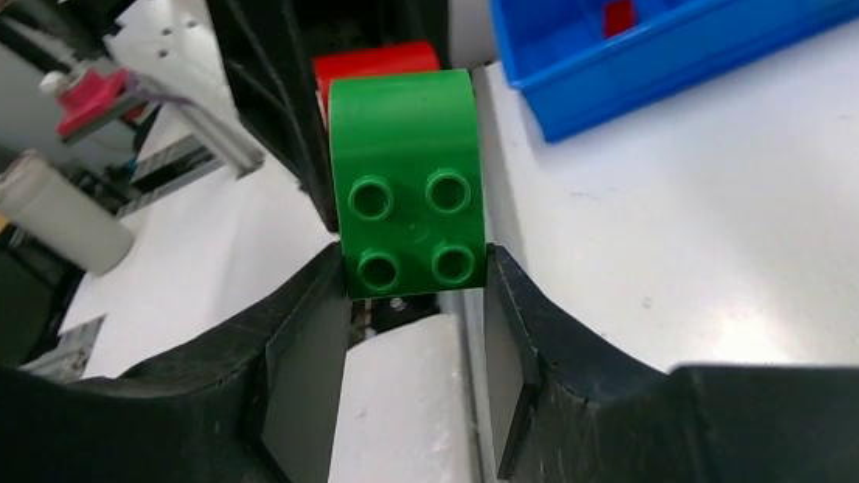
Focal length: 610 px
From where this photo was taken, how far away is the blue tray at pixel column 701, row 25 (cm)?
51.8cm
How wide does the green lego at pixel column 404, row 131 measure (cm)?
3.1cm
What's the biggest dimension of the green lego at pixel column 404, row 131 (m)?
0.048m
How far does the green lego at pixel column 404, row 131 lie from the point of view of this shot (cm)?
12.8cm
